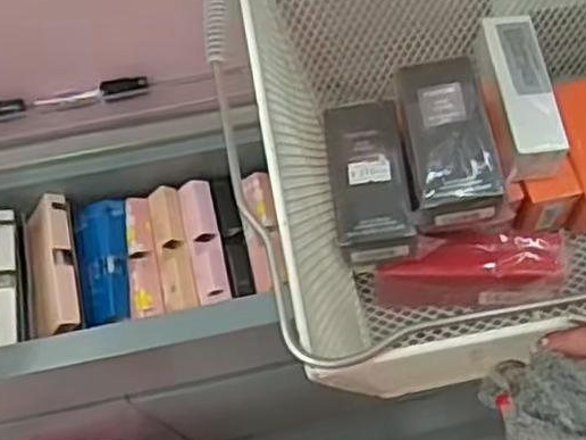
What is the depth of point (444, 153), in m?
0.397
